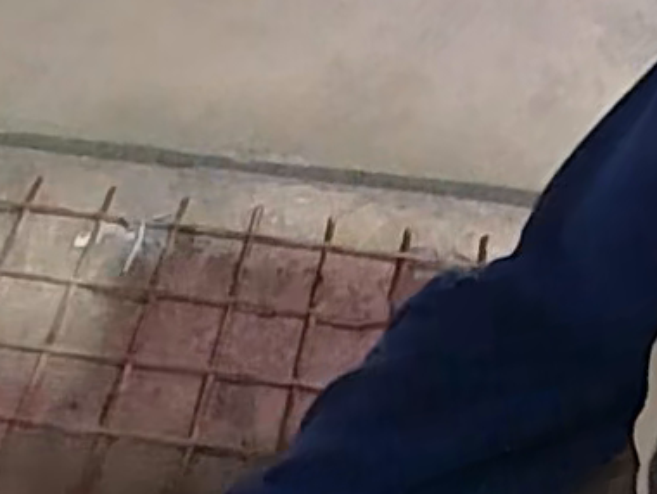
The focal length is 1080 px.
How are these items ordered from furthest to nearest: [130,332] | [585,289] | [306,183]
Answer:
[306,183] > [130,332] > [585,289]

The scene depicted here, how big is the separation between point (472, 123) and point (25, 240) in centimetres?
33.9

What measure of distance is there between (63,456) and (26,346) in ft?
0.29

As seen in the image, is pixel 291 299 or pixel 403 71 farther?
pixel 403 71

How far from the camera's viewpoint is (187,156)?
808 mm

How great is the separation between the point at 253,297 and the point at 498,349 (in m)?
0.38

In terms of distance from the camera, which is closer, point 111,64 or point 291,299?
point 291,299

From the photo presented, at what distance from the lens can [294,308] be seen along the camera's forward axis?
737 mm

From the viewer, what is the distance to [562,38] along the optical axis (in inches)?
34.96

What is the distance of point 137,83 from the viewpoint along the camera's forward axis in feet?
2.70

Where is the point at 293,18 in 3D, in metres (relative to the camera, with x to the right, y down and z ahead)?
(-0.028, -0.184, 0.862)

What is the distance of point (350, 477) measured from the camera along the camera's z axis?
0.40m

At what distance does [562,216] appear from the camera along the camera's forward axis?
0.38 meters

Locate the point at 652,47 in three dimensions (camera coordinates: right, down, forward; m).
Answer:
(0.270, -0.166, 0.881)

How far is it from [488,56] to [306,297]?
10.65 inches

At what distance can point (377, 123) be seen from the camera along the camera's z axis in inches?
31.92

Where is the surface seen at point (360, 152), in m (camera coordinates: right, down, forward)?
(0.024, -0.070, 0.798)

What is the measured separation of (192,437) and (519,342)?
0.34 m

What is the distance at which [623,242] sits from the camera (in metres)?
0.35

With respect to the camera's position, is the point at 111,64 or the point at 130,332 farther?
the point at 111,64

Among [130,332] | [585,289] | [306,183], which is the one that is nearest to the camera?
[585,289]

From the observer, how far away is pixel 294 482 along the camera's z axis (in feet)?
1.34
